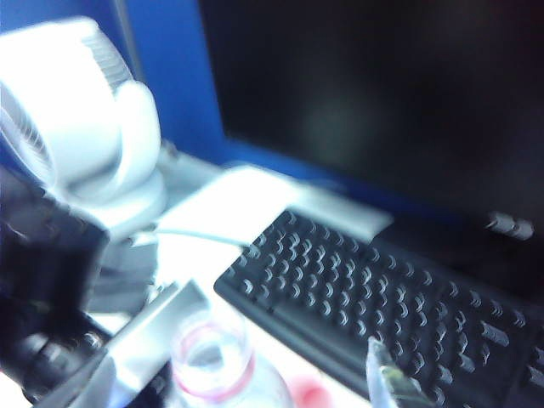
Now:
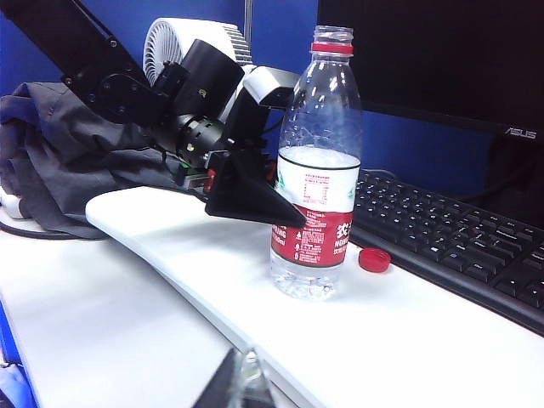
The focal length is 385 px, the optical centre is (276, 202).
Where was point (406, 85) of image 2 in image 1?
[343, 145]
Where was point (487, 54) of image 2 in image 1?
[454, 124]
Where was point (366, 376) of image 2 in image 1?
out of view
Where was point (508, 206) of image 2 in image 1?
[488, 276]
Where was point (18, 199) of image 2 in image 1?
out of view
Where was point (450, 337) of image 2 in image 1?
out of view
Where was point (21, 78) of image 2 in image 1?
out of view
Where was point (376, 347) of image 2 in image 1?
out of view
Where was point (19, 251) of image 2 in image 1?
out of view
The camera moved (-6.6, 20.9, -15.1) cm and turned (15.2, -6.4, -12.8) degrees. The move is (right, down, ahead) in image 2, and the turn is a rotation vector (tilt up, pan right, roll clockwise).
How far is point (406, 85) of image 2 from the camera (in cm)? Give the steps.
Match in image 1: (343, 145)
Lens distortion: small
Without the rotation = (343, 145) rotated by (-15.2, 6.4, 12.8) degrees = (388, 269)
Parallax in y = 269 − 85 = 184 px
Pixels from centre = 269 − 202 = 67 px
Depth = (focal length × move down − pixels from centre × move ahead) / parallax = (385 × 20.9 − 67 × (-15.1)) / 184 = (8046.5 − (-1011.7)) / 184 = 9058.2 / 184 = 49.2 cm
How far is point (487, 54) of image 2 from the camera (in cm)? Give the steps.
Match in image 1: (454, 124)
Lens distortion: small
Without the rotation = (454, 124) rotated by (-15.2, 6.4, 12.8) degrees = (510, 273)
Parallax in y = 273 − 54 = 219 px
Pixels from centre = 273 − 202 = 71 px
Depth = (focal length × move down − pixels from centre × move ahead) / parallax = (385 × 20.9 − 71 × (-15.1)) / 219 = (8046.5 − (-1072.1)) / 219 = 9118.6 / 219 = 41.6 cm
